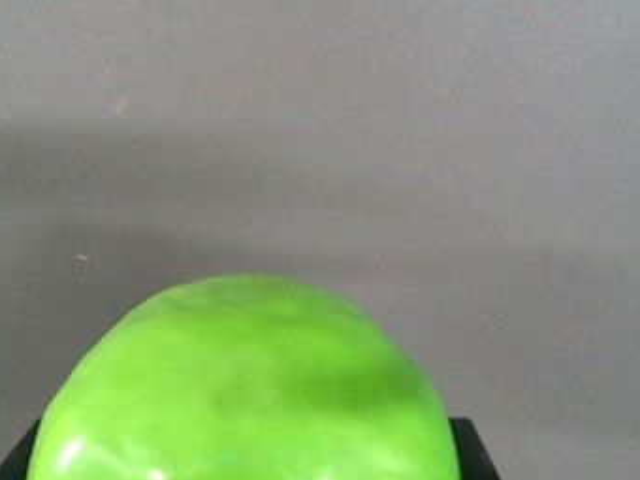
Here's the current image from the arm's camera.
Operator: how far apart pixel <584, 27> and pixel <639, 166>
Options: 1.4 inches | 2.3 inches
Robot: 2.3 inches
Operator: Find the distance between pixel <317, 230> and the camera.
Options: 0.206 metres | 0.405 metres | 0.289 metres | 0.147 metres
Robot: 0.289 metres
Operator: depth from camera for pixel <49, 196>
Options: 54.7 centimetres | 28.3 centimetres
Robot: 28.3 centimetres
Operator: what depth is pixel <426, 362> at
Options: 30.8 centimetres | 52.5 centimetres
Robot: 30.8 centimetres
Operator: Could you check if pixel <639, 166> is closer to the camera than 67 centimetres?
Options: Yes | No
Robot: Yes
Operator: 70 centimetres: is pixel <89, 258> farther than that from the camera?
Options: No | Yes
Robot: No
